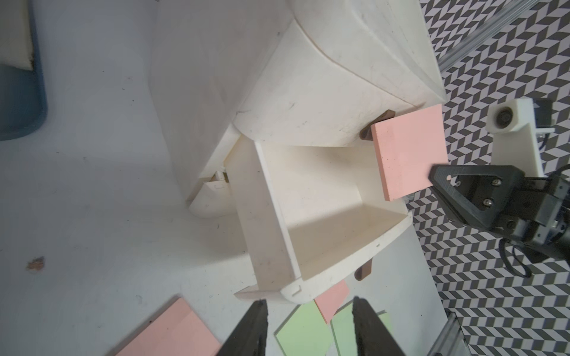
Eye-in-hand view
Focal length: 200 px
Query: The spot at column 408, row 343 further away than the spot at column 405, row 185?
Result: yes
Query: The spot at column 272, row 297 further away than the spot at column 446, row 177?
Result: no
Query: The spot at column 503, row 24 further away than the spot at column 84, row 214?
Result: yes
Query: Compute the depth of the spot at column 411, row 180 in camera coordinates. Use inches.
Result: 8.6
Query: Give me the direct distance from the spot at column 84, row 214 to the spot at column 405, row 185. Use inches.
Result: 12.7
